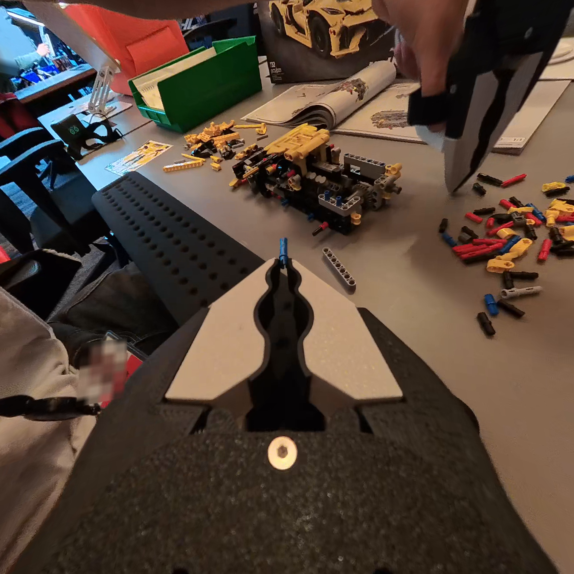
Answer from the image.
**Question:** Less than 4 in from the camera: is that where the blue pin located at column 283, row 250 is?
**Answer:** no

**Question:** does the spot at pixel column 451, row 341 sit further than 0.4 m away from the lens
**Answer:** no

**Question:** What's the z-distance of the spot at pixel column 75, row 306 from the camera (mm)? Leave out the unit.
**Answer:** 364

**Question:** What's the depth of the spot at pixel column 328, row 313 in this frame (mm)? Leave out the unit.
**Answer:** 92

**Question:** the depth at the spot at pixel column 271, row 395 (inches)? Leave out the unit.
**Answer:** 6.2

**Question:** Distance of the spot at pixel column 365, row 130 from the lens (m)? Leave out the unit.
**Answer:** 0.378

